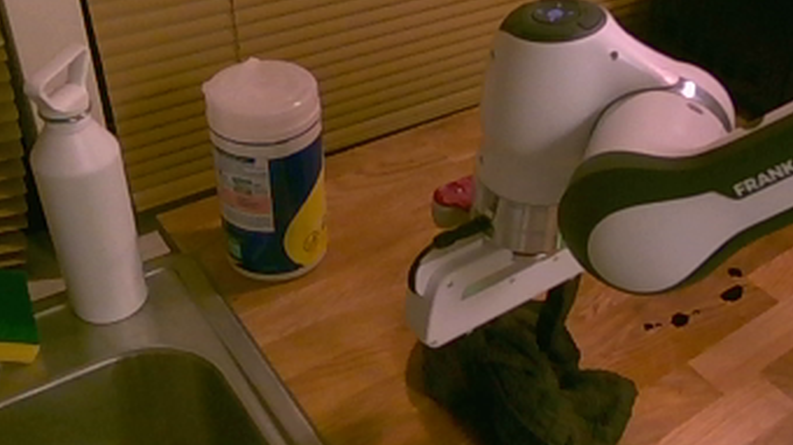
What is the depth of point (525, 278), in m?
0.73
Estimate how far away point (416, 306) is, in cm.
68.9
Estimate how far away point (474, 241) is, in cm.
68.3
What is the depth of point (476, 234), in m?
0.68
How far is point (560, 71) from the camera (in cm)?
59.5
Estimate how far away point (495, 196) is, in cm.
66.4
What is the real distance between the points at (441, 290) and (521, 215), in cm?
7.8
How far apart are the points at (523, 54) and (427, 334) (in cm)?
22.8
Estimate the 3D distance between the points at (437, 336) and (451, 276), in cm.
5.7
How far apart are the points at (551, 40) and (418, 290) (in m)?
0.22
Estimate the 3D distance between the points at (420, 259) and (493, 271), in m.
0.07
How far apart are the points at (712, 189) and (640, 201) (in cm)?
4.1
